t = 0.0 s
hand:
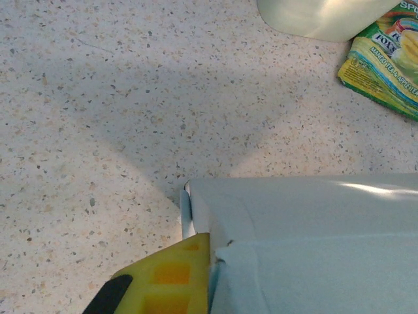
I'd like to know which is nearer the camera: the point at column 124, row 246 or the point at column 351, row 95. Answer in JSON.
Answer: {"estimate": "point at column 124, row 246"}
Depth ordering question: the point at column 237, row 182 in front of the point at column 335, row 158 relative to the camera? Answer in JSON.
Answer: {"estimate": true}
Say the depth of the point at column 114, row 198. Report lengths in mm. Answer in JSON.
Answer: {"estimate_mm": 176}
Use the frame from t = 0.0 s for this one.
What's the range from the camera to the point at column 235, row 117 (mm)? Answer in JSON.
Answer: {"estimate_mm": 217}
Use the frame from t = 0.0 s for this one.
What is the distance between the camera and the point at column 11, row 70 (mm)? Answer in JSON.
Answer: {"estimate_mm": 174}
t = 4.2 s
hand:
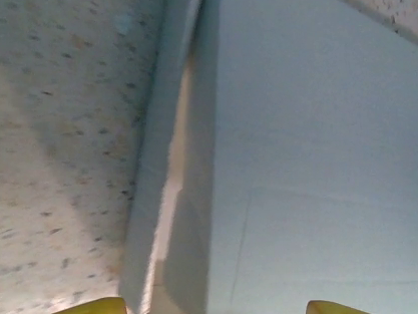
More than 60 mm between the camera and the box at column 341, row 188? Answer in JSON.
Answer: {"estimate": true}
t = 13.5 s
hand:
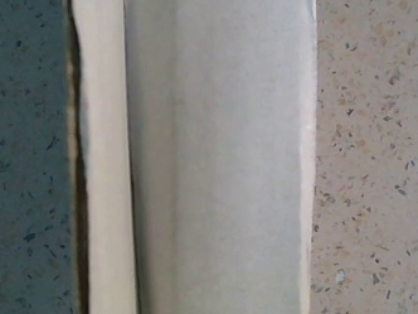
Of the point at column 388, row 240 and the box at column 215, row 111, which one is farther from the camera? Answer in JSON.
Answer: {"estimate": "point at column 388, row 240"}
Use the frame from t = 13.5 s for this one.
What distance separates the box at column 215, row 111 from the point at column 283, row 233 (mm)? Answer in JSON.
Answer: {"estimate_mm": 18}
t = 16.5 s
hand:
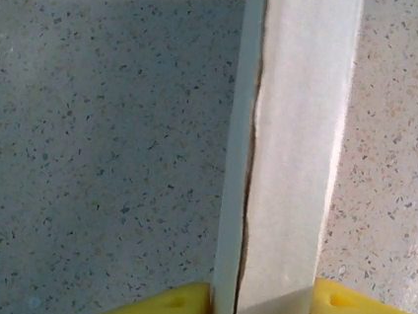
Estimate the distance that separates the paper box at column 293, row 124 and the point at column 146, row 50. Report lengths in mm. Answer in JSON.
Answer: {"estimate_mm": 183}
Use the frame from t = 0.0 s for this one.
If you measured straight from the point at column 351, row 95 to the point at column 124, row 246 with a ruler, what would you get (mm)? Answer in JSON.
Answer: {"estimate_mm": 257}
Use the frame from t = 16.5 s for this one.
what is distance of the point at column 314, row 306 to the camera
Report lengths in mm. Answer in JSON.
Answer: {"estimate_mm": 75}
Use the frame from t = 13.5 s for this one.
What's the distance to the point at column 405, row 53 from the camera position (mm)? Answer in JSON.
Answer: {"estimate_mm": 191}
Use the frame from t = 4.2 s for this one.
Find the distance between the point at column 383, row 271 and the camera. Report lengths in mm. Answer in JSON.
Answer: {"estimate_mm": 149}
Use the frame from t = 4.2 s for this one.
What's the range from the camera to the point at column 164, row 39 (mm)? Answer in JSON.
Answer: {"estimate_mm": 153}
